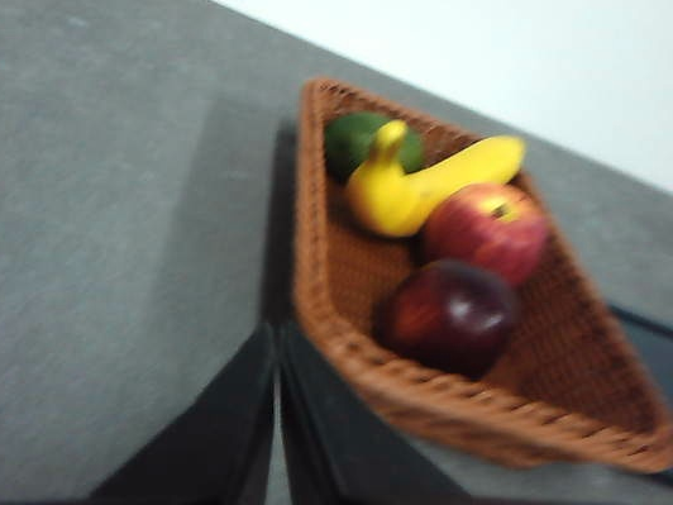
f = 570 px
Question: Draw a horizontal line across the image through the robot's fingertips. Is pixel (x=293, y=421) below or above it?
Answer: Below.

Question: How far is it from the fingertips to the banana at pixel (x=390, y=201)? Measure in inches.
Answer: 9.4in.

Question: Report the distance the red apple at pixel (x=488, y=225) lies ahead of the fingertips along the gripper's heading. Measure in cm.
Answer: 20.8cm.

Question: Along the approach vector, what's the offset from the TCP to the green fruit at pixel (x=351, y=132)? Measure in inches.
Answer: 11.9in.

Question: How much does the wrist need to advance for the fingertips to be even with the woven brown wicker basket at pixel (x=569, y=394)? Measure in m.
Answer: 0.152m.

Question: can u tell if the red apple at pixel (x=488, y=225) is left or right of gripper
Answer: Right.

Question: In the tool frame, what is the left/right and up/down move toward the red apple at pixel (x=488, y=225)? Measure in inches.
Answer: 4.9in to the right, 2.4in down.

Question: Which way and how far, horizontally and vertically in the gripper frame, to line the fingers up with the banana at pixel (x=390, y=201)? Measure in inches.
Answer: 2.7in to the right, 2.0in down.

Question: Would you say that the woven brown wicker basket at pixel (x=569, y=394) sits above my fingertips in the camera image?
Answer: No.

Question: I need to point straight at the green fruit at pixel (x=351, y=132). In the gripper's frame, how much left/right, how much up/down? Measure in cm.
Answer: 5.2cm to the right, 2.7cm down.

